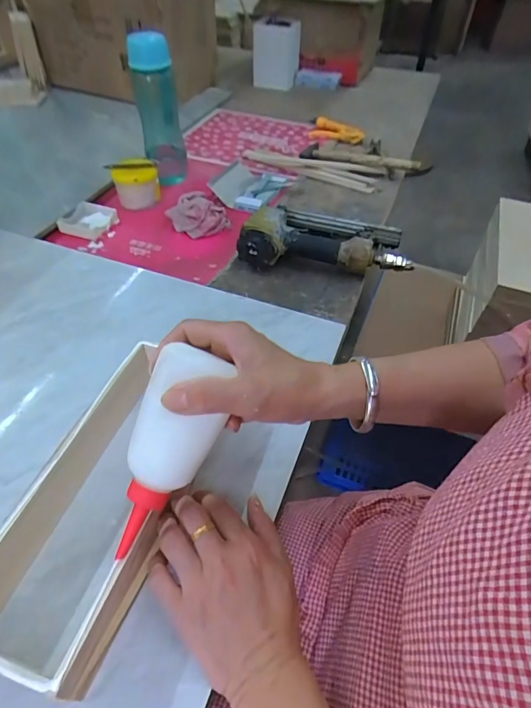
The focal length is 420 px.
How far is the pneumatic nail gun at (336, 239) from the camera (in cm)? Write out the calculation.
Edges: (237, 255), (410, 261)
Physical size ≈ 27.3 cm
Size in the image = √((410 − 237)² + (261 − 255)²) = 173 px
Distance from the camera = focal length × physical size / size in the image = 420 × 27.3 / 173 = 66.3 cm
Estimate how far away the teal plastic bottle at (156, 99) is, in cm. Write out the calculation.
Edges: (144, 31), (169, 186)
Physical size ≈ 28.3 cm
Size in the image = √((169 − 144)² + (186 − 31)²) = 157 px
Distance from the camera = focal length × physical size / size in the image = 420 × 28.3 / 157 = 75.7 cm
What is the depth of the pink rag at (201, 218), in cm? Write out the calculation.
Edges: (165, 215), (227, 215)
Physical size ≈ 10.7 cm
Size in the image = 227 − 165 = 62 px
Distance from the camera = focal length × physical size / size in the image = 420 × 10.7 / 62 = 72.5 cm
